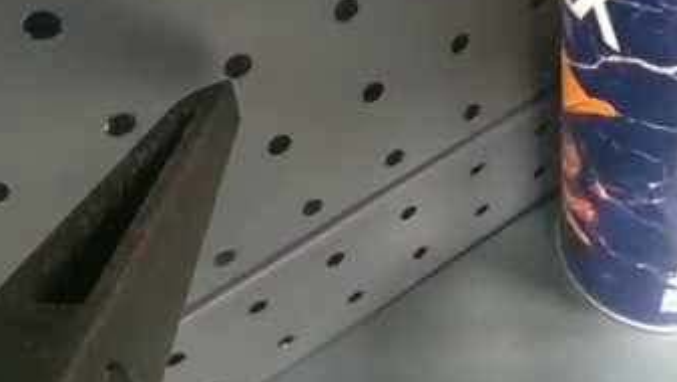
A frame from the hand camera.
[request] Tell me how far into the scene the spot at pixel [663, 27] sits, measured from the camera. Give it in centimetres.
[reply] Approximately 11.5 cm.
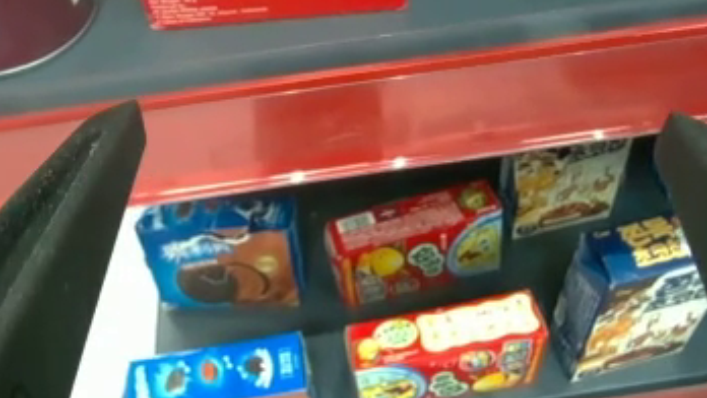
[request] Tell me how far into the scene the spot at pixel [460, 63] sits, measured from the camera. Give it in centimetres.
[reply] Approximately 22.4 cm.
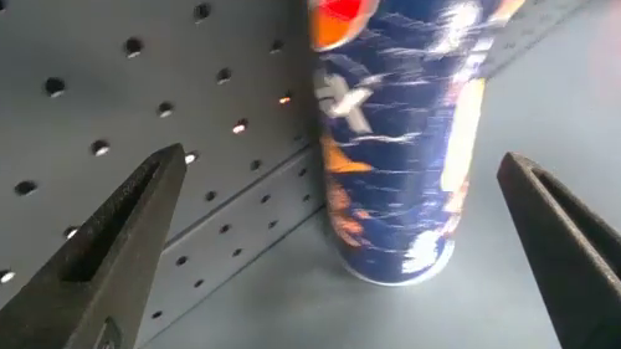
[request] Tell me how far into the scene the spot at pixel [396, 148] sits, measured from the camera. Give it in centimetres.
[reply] Approximately 15.2 cm.
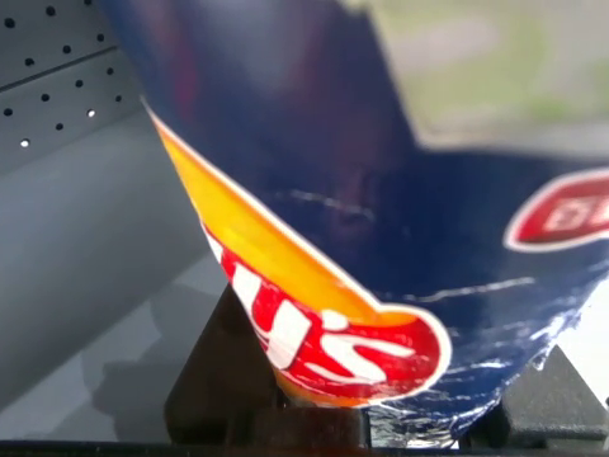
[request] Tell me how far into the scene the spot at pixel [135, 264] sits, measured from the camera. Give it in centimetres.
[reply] Approximately 25.7 cm.
